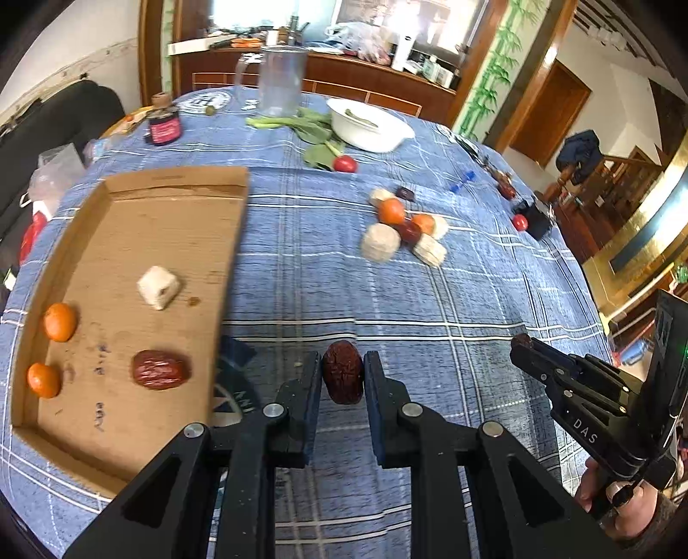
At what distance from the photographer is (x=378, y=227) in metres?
0.25

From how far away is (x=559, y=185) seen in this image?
2.12m

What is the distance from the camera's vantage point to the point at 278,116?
0.38 m

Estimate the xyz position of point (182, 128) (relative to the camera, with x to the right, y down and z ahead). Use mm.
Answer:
(-285, -284, 339)

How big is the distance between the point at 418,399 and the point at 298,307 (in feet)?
0.40

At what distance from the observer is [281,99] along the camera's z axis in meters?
0.36

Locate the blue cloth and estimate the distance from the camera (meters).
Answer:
(301, 280), 0.230 meters

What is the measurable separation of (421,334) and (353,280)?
0.258 feet

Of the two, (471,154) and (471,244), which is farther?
(471,154)

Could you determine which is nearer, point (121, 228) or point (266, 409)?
point (266, 409)

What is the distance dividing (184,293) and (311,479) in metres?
0.17

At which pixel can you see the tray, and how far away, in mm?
(181, 185), 242 mm

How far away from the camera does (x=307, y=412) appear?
0.08 meters

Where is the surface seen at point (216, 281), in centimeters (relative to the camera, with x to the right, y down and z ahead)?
(-10.8, -0.7, 20.8)

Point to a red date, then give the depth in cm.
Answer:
(343,372), 11.2 cm

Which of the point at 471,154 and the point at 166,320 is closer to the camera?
the point at 166,320

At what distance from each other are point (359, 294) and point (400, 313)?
0.04 metres

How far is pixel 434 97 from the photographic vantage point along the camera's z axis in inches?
29.22

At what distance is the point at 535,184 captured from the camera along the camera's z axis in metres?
2.78

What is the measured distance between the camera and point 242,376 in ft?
0.57
